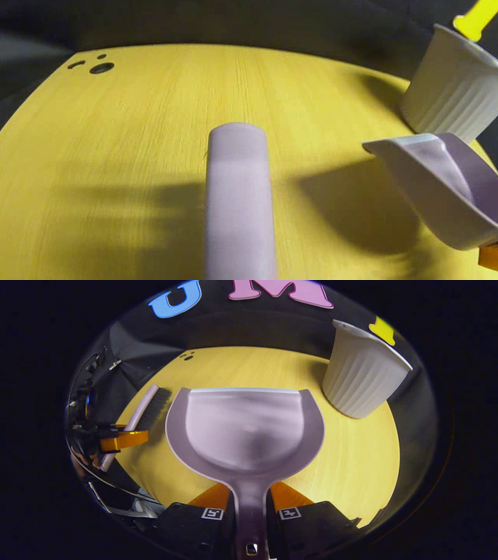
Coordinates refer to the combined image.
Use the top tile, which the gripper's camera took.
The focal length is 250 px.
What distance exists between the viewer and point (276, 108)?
14.95 inches

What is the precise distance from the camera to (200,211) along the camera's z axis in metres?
0.226

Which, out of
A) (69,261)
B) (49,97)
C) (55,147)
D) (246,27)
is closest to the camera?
(69,261)

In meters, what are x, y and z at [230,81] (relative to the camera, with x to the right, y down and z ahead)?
(-0.032, -0.119, 0.426)

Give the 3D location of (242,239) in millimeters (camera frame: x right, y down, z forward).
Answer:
(-3, 54, 108)

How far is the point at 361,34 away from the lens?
0.529 m

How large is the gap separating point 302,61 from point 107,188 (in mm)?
515

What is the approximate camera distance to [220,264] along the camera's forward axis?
9.9 cm

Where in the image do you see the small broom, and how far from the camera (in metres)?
[239,210], 0.119 metres

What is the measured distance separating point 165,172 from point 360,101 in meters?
0.398

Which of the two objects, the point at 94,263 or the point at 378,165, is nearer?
the point at 94,263

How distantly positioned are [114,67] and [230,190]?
1.557ft

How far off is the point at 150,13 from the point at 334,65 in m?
0.468

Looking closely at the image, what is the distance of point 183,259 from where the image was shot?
0.606ft

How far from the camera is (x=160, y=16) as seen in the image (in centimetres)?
48.1

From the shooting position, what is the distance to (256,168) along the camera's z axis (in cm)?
13.6

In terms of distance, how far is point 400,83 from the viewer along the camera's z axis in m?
0.616

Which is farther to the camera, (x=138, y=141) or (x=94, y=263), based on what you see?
(x=138, y=141)
